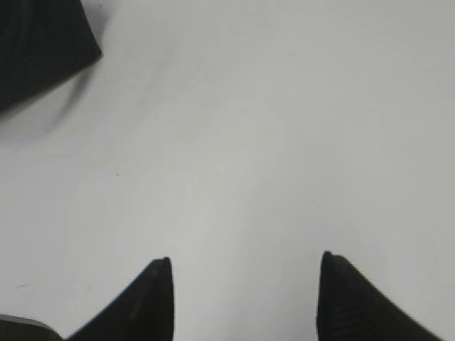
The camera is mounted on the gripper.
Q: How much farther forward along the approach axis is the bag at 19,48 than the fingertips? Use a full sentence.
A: Counting only the direction the gripper points, the bag at 19,48 is ahead of the jaw tips by 327 millimeters.
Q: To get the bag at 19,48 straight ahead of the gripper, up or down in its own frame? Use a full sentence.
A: In gripper coordinates, pointing straight at the bag at 19,48 requires the gripper to move up.
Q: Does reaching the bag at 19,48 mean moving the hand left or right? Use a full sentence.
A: To center on the bag at 19,48, the arm must translate left.
